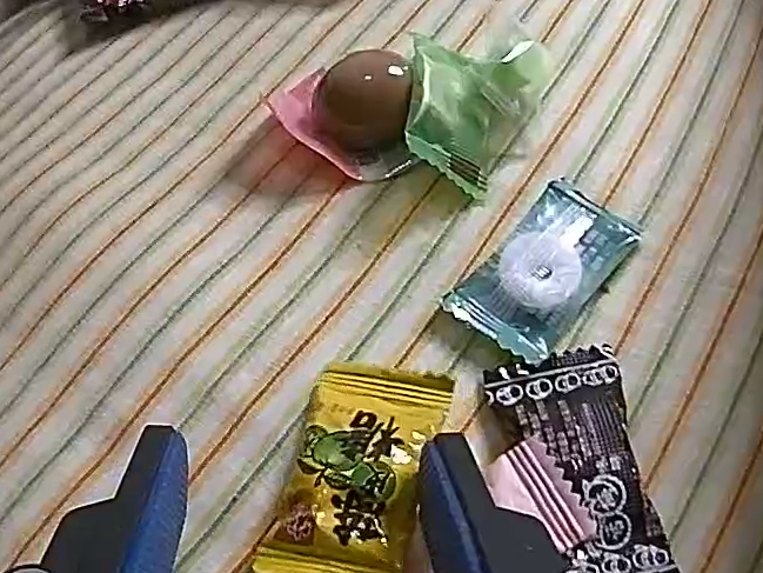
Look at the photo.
Looking at the image, the yellow candy packet near (350, 484) is positioned relative to the brown ball candy in this vertical direction: down.
If the yellow candy packet near (350, 484) were picked up and set down at the black-and-pink packet near (586, 465), it would have traveled across the image to the right.
compared to the teal mint packet near (544, 264), the brown ball candy is more to the left in this shot.
Looking at the image, the teal mint packet near (544, 264) is positioned relative to the yellow candy packet near (350, 484) in this vertical direction: up.
The black-and-pink packet near (586, 465) is the target; the vertical direction the teal mint packet near (544, 264) needs to travel in the image is down.
